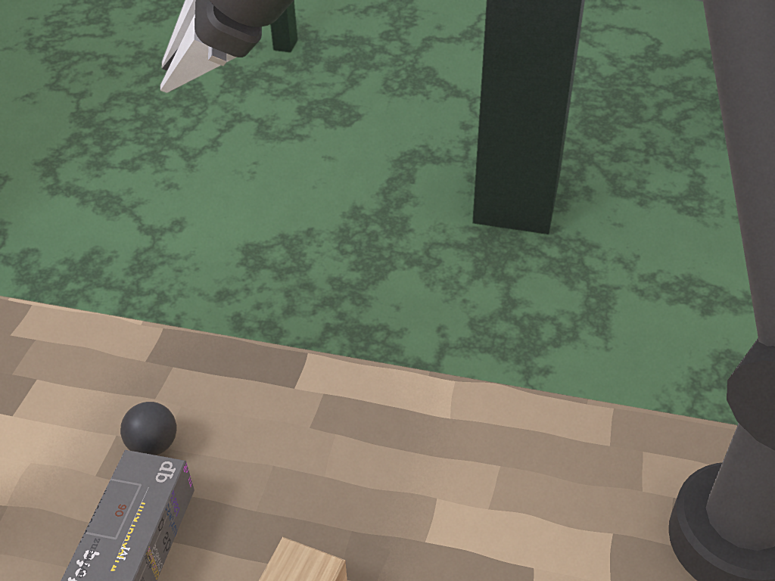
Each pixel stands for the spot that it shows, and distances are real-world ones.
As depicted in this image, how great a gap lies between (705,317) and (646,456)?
3.857ft

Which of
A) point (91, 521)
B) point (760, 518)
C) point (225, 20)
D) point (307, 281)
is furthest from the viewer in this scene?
point (307, 281)

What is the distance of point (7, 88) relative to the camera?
2.372m

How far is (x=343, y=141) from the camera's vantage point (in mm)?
2203

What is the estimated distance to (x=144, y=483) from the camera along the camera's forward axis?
0.650 metres

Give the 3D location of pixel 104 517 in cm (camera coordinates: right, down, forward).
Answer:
(-18.5, 14.8, 63.2)

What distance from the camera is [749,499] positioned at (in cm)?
58.1

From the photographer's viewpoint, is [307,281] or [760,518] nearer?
[760,518]

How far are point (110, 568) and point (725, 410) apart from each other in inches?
50.78

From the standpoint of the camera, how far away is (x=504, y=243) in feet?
6.414

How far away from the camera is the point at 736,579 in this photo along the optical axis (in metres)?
0.607

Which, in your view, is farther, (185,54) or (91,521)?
(185,54)

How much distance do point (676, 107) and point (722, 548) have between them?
1.824 m

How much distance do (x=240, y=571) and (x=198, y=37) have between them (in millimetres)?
370

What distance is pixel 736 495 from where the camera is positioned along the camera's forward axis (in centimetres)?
58.7

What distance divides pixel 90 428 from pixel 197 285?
1.170 metres

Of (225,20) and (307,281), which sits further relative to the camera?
(307,281)

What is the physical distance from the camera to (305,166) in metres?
2.140

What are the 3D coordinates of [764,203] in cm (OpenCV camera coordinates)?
(17.6, -4.1, 45.4)

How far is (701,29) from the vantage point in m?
2.517

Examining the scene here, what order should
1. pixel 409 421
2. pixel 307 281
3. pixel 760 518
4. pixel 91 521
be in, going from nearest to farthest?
pixel 760 518 → pixel 91 521 → pixel 409 421 → pixel 307 281

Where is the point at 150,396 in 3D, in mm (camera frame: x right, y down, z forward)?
(-183, 82, 750)

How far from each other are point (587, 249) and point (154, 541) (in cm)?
144.6
